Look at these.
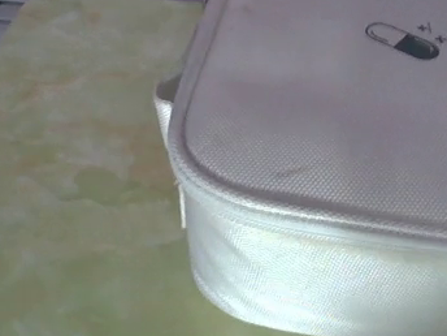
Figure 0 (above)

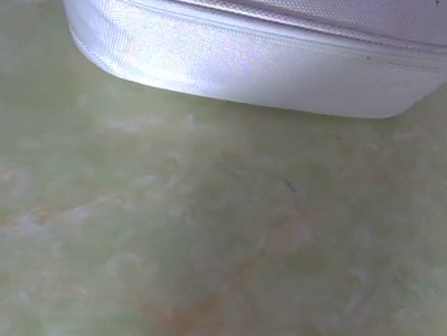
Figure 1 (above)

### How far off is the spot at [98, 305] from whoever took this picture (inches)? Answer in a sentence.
It's 10.2 in away.

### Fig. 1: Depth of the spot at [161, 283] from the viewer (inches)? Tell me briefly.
About 10.6 in from the camera.

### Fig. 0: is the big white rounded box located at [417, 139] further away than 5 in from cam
Yes

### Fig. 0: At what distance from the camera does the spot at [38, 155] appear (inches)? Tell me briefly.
12.6 in or so.

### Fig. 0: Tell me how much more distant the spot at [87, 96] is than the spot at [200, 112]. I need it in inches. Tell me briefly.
By about 5.8 in.

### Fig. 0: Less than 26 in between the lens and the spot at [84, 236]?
Yes

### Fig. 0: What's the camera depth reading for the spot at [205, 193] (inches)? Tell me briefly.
Maybe 7.4 in.

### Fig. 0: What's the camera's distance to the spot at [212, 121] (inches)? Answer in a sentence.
Its depth is about 8.2 in.

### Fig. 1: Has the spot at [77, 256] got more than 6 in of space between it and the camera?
Yes

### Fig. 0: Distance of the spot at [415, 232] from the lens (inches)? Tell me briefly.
Maybe 7.0 in.

